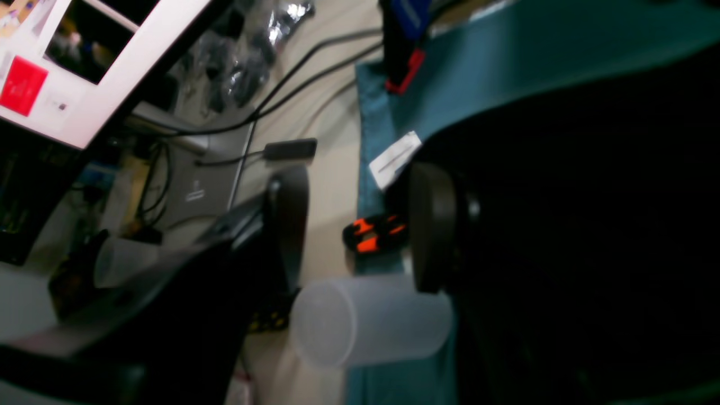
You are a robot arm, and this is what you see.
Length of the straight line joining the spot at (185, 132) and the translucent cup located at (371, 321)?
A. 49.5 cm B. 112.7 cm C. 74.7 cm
A.

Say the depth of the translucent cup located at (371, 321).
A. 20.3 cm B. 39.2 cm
A.

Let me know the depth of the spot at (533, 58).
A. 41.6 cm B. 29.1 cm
B.

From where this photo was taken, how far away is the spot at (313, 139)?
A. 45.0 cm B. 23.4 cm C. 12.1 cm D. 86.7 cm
A.

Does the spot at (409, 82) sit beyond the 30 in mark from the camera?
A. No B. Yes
A.

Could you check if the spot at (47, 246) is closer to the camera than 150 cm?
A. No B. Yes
B.

